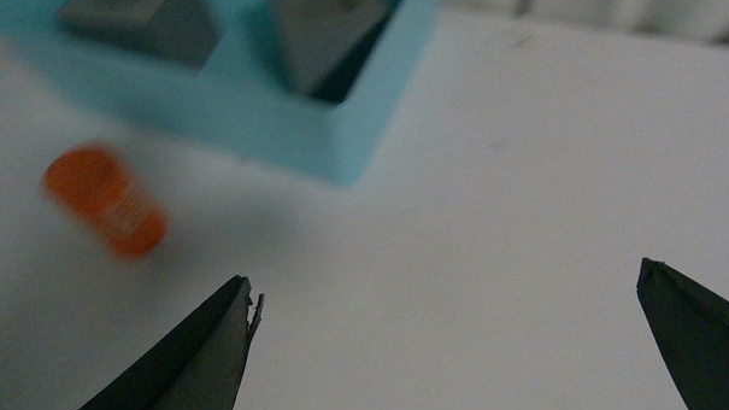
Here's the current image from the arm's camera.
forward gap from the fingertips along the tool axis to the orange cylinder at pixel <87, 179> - 19.2 centimeters
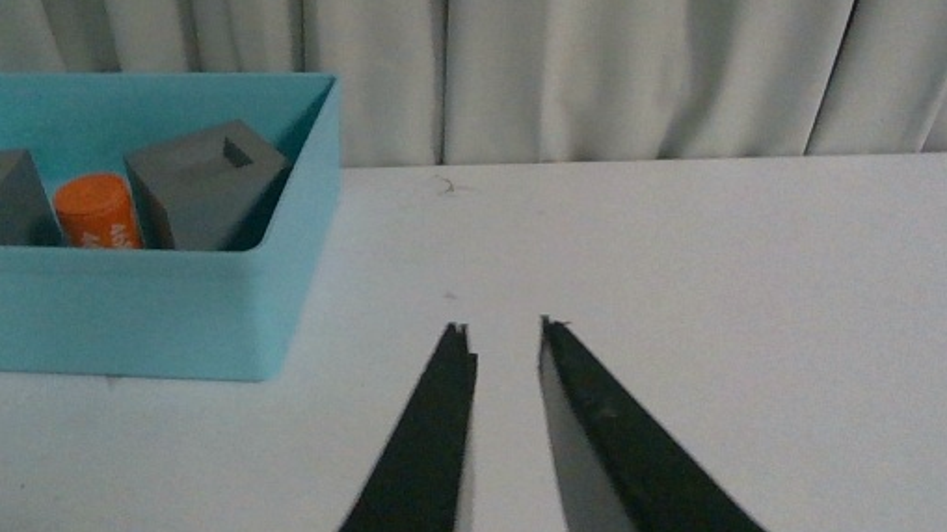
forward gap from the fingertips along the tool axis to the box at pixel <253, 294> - 23.1 centimeters
